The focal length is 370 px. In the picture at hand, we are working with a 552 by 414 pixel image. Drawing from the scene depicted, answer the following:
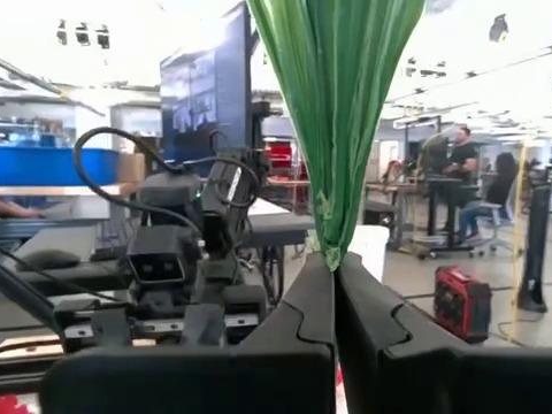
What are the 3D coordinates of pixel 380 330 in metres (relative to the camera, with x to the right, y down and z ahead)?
(0.018, 0.021, 0.063)

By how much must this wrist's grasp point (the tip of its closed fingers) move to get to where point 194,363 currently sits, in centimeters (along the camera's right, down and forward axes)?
(-2.4, -0.5, -7.4)

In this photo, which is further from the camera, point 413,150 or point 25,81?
point 413,150

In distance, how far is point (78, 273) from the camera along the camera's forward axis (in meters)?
0.828

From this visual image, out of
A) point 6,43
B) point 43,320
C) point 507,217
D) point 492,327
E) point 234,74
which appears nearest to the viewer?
point 43,320

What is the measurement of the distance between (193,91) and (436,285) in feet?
8.120

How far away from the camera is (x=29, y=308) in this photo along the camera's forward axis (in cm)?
49.1

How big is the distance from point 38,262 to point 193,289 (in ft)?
2.068

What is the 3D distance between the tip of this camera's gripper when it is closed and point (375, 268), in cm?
323.2

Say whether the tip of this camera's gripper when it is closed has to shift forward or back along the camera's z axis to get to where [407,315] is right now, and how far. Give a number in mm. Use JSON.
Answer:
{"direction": "back", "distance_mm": 42}

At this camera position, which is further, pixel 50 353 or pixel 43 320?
pixel 50 353

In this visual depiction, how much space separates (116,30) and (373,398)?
4570 millimetres

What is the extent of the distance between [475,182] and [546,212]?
1.493 meters

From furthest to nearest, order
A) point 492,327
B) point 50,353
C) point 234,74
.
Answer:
point 492,327 → point 234,74 → point 50,353

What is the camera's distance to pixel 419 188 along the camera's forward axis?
15.332ft

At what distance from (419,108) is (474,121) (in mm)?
696

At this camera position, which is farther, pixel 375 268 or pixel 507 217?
pixel 507 217

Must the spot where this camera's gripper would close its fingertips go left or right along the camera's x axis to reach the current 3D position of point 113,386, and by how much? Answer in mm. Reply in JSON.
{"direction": "left", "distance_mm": 32}

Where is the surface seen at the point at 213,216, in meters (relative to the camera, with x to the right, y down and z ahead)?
(-0.072, 0.011, 0.436)

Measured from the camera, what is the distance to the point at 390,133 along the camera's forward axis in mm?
4815

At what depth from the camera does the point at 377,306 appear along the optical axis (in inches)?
2.78

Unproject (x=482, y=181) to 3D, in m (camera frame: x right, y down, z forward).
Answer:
(2.537, -0.319, 4.386)

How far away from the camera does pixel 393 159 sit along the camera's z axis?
15.778 ft

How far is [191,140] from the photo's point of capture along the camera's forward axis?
118.0cm

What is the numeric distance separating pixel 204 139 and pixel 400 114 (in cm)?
424.3

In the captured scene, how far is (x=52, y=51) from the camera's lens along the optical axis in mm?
3912

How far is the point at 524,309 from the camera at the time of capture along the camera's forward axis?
2.908 meters
